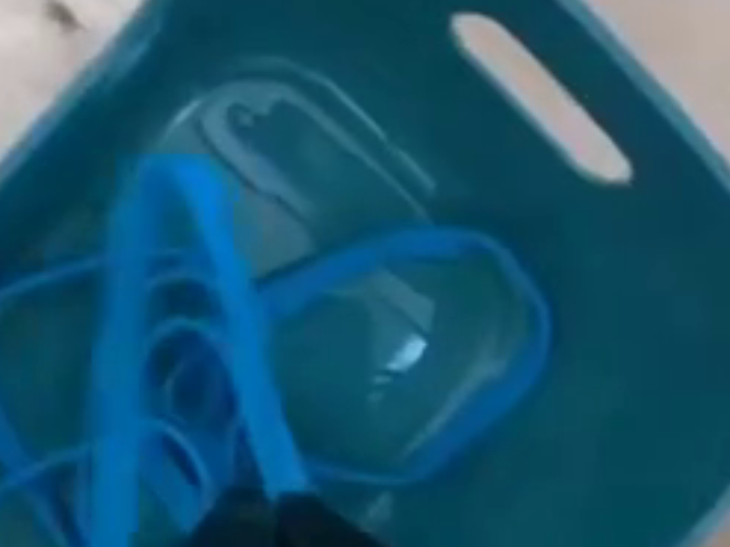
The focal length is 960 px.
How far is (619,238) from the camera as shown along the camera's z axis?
159 millimetres

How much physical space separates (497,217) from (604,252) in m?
0.021

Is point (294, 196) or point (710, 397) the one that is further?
point (294, 196)

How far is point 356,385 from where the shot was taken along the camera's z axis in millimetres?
178

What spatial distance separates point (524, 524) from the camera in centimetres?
16.2

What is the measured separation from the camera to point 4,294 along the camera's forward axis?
0.157 m

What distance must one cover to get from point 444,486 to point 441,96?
69 millimetres

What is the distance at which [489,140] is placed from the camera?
0.172m

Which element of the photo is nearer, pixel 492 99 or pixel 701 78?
pixel 492 99

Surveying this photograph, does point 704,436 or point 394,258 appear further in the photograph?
point 394,258

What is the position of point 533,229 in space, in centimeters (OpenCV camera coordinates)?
(2.8, -0.7, 17.5)

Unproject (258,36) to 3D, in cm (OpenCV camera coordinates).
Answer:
(-1.8, -4.0, 16.5)

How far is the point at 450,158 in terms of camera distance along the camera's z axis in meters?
0.176

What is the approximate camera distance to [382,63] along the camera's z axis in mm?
168

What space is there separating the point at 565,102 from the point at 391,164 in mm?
37

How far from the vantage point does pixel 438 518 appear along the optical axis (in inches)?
6.94

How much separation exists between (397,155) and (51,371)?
0.073m

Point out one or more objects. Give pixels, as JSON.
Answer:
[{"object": "blue rubber band", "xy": [199, 326]}]
